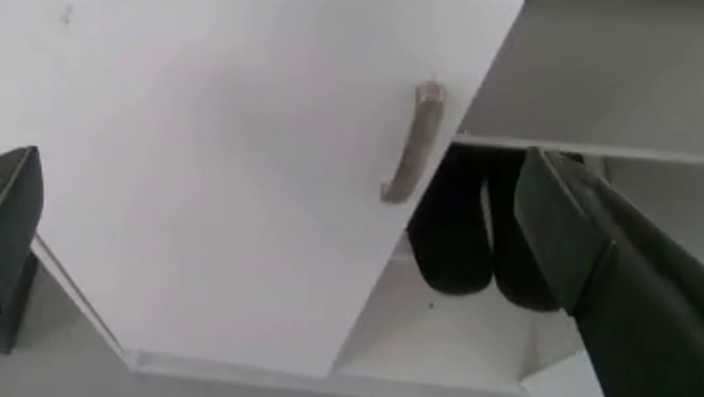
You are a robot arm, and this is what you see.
The distance between the lens and the handle @ 414,143 is 34.8 cm.
Taking depth into account, the spot at pixel 273,103 and the handle @ 414,143 are 7.6 cm apart.
The spot at pixel 380,135 is at a depth of 36.2 cm.
Depth-wise, the spot at pixel 451,301 exceeds the spot at pixel 42,79 by 51.7 cm.
The spot at pixel 380,135 and the spot at pixel 58,131 sit about 18.9 cm from each other.
Measured from the camera, the spot at pixel 250,16 is 28.0 cm away.
From the spot at pixel 451,301 to the spot at pixel 250,16 it is 61.8 cm.
